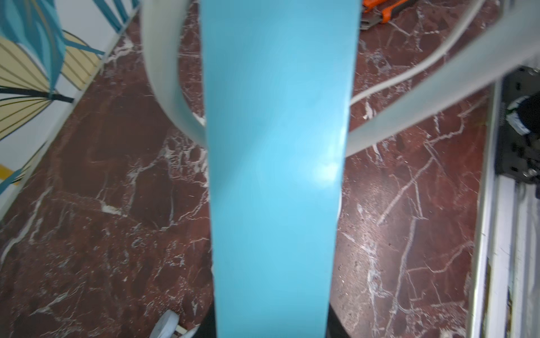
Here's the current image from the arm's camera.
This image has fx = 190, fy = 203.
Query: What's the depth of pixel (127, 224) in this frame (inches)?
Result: 11.7 inches
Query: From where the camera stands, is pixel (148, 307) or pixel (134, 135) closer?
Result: Pixel (148, 307)
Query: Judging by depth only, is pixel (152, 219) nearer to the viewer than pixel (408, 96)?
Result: No
